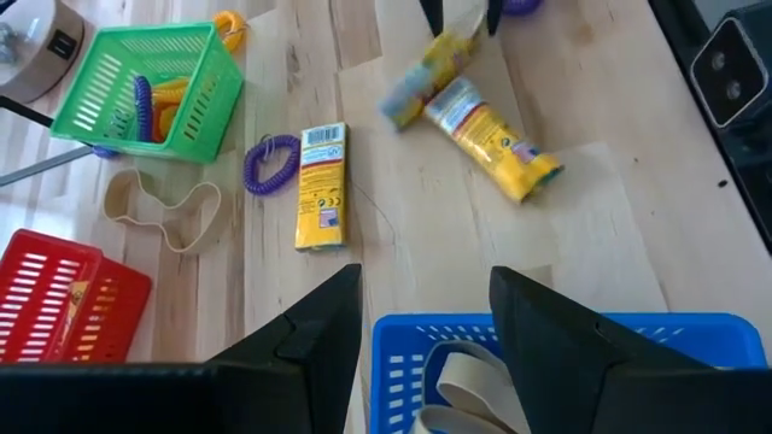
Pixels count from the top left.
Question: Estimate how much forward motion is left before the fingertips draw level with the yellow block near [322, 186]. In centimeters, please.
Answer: 17.3 cm

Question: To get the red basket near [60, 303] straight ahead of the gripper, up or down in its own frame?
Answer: down

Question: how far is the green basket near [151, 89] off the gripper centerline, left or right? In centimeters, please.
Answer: left 22.8 cm

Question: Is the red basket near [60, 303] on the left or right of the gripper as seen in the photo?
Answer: left

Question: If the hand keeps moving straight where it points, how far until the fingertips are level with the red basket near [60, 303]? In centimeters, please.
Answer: 19.8 cm

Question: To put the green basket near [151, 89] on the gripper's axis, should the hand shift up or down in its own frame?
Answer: up

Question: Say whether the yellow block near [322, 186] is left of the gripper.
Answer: yes

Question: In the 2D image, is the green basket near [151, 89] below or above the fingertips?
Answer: above

